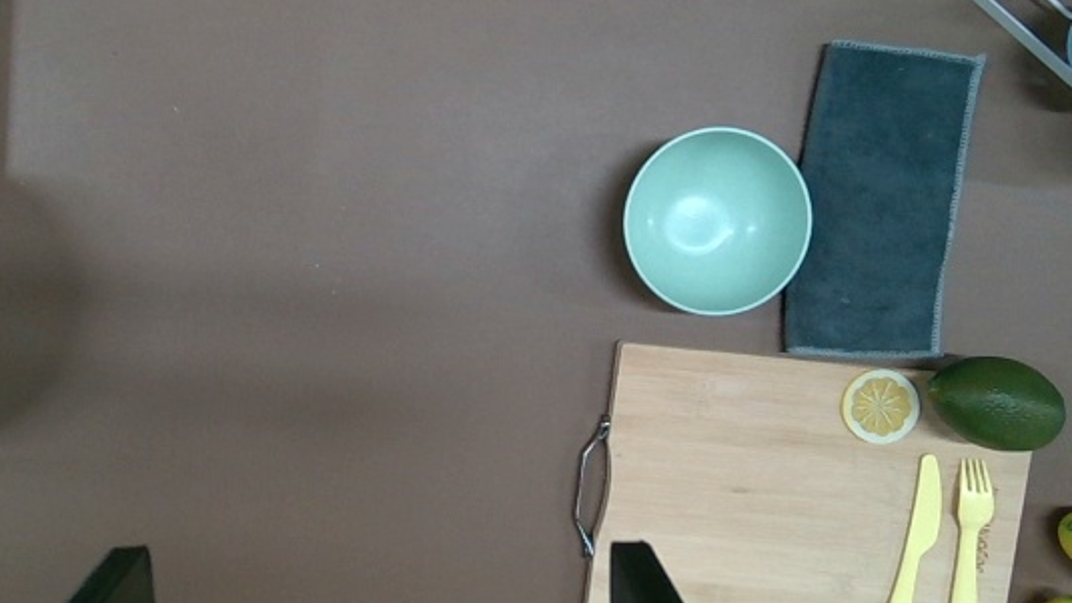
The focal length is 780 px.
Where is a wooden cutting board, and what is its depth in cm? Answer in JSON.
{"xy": [772, 515], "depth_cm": 60.0}
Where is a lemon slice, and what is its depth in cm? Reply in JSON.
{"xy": [882, 401], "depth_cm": 59.0}
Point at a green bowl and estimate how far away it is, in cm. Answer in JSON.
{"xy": [718, 221], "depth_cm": 58.4}
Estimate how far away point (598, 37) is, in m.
0.587
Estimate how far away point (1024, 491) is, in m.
0.598
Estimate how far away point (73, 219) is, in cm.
60.5
